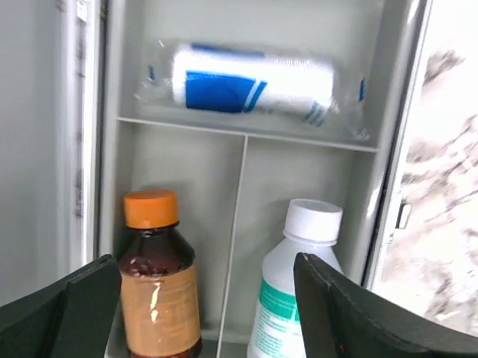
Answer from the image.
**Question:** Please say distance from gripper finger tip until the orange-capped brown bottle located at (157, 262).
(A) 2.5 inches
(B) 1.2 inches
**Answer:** (A)

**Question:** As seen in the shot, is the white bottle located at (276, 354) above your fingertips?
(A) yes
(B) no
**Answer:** (B)

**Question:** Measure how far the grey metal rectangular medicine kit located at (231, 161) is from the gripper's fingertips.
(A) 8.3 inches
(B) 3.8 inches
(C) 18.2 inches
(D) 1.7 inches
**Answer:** (B)

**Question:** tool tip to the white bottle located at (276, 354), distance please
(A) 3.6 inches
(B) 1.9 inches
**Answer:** (A)

